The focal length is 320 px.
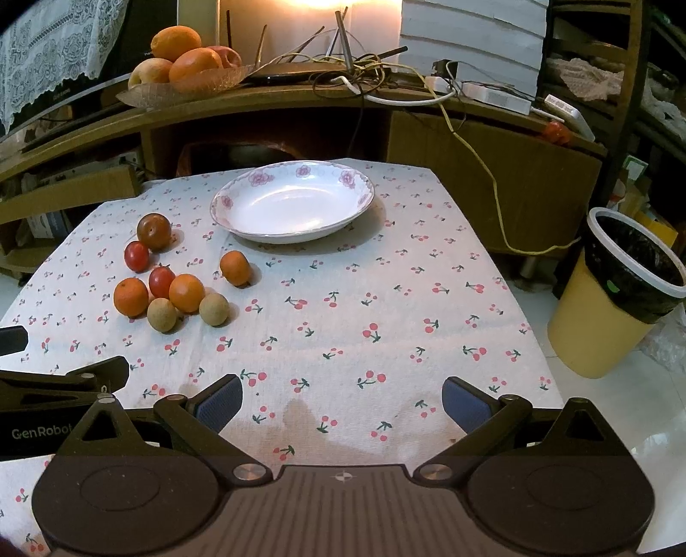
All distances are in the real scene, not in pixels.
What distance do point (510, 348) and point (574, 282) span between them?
43.1 centimetres

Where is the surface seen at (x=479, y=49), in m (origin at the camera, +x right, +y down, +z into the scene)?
(0.334, -0.628, 0.552)

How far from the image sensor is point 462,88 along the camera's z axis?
0.484m

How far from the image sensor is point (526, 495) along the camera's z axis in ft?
0.132

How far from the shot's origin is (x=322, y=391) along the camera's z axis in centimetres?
20.0

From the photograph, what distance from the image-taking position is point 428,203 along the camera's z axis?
381 millimetres

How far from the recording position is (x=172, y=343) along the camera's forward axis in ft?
0.739

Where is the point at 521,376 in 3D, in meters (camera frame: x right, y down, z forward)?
(0.127, 0.054, 0.201)

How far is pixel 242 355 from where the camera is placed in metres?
0.220

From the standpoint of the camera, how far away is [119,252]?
12.28 inches

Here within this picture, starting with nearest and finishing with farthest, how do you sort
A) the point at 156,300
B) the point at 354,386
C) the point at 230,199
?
the point at 354,386 → the point at 156,300 → the point at 230,199

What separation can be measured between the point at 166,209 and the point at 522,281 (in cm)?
76.8

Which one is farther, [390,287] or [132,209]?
[132,209]

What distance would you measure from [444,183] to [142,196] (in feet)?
1.651

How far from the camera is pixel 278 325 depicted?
0.241 meters

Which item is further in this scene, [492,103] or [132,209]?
[492,103]

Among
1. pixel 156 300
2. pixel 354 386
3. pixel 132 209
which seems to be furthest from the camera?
pixel 132 209

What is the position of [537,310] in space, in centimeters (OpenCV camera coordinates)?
(45.3, 2.0, 65.4)

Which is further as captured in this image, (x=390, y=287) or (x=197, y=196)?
(x=197, y=196)

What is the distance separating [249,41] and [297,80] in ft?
1.068

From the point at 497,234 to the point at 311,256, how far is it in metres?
0.412

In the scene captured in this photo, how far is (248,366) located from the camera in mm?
213

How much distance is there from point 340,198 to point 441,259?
146 mm
